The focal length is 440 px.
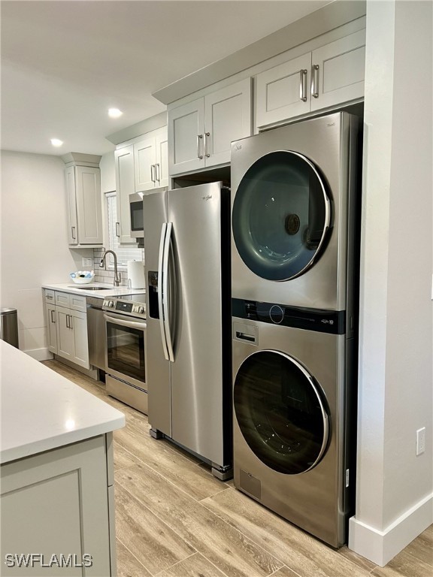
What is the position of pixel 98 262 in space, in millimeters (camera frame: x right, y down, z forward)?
(-1553, -342, 5812)

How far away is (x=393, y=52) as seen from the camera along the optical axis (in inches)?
70.1

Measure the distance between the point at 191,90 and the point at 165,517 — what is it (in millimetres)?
2638

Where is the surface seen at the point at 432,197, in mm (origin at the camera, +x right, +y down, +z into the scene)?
(1019, -427, 2076)

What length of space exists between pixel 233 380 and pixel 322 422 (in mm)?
613

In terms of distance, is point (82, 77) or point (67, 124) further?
point (67, 124)

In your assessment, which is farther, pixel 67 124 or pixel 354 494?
pixel 67 124

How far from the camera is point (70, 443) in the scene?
1105 mm

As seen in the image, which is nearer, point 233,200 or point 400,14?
point 400,14

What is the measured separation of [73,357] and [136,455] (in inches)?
86.9

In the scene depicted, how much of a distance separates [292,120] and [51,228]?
4078 millimetres

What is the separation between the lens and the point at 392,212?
1.83 metres

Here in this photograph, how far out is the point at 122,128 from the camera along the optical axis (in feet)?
13.8

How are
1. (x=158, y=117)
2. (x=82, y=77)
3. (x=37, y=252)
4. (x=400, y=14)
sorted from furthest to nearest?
1. (x=37, y=252)
2. (x=158, y=117)
3. (x=82, y=77)
4. (x=400, y=14)

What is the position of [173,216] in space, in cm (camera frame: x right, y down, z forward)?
(-28, -46, 282)

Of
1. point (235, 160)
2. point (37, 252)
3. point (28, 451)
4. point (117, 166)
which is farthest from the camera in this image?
point (37, 252)

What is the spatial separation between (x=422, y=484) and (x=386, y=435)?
526 millimetres

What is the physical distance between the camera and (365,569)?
1895 mm

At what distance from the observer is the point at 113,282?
552 centimetres

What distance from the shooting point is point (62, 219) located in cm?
567

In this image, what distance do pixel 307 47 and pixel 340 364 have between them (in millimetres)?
1580

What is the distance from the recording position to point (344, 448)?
1.97 m

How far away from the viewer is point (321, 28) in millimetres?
2123
